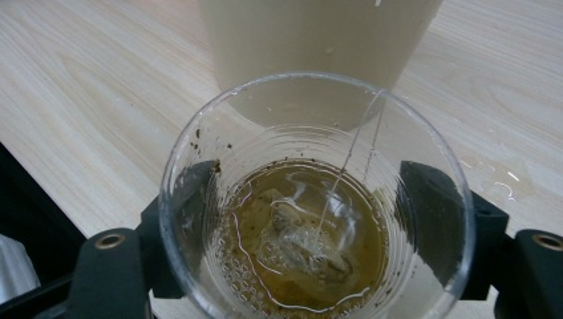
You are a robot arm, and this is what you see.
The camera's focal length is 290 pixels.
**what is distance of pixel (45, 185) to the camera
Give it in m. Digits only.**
0.166

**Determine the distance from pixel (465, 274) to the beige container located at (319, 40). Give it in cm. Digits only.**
10.2

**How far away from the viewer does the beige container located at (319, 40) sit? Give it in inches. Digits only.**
4.9

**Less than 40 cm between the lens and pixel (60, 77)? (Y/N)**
Y.

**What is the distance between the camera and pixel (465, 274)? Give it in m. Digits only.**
0.065

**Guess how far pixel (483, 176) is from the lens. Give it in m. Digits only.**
0.176

